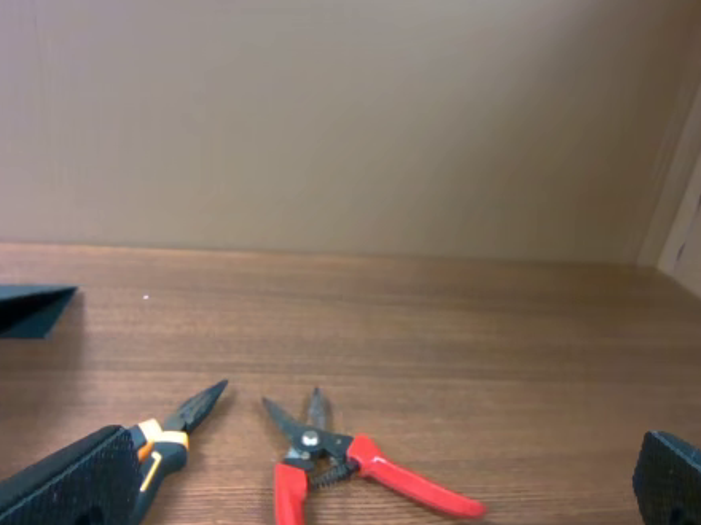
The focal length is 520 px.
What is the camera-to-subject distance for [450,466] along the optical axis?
0.343m

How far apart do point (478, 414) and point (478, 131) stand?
13.72 inches

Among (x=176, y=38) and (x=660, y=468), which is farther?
(x=176, y=38)

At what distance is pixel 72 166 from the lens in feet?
1.871

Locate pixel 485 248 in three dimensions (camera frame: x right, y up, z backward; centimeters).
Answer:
(17.9, 1.8, -67.3)

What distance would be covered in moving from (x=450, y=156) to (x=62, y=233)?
0.450 metres

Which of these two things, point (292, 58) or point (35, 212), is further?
point (35, 212)

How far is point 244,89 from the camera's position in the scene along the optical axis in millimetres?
555

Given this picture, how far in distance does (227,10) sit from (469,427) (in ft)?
1.479

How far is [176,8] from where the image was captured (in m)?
0.515

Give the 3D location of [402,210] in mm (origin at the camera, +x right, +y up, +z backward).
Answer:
(65, 64, -636)

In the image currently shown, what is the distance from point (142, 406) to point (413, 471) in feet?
0.640

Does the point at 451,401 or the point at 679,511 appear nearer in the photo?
the point at 679,511

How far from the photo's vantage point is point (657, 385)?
446 millimetres

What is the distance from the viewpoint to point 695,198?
0.655 metres

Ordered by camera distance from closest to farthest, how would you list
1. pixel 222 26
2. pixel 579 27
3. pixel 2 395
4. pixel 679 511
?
1. pixel 679 511
2. pixel 2 395
3. pixel 222 26
4. pixel 579 27

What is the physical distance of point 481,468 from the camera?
1.126ft

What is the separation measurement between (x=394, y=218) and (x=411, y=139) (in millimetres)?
100

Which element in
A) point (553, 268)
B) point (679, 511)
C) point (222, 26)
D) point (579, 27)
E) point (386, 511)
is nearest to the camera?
point (679, 511)

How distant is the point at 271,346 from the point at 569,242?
0.444m

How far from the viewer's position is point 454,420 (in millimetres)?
386

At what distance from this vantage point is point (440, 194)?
63.3 cm

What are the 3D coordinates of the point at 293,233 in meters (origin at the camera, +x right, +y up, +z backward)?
(-0.067, 0.036, -0.632)
